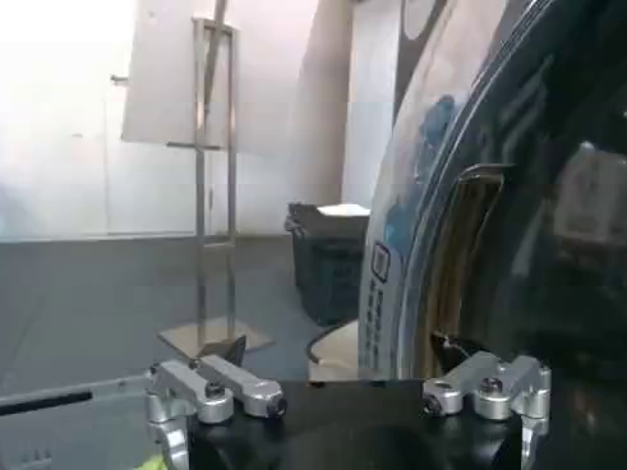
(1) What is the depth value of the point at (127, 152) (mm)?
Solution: Around 2839 mm.
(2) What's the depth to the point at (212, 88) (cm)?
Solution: Maybe 134.0 cm.
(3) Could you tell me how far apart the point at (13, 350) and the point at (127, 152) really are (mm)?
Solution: It's about 1742 mm.
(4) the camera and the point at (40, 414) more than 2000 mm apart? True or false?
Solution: false
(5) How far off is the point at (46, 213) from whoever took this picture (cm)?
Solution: 273.3 cm or so.
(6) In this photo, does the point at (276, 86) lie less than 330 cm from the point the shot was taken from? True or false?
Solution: true
